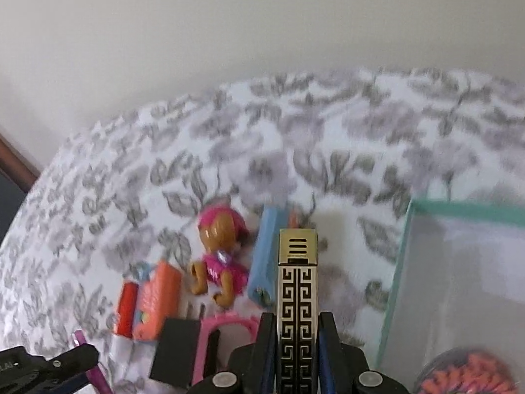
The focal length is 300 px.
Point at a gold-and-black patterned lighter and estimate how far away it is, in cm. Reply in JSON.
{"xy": [297, 282], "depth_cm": 11.4}
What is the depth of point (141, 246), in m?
0.291
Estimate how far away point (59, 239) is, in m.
0.371
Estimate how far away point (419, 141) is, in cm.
24.3
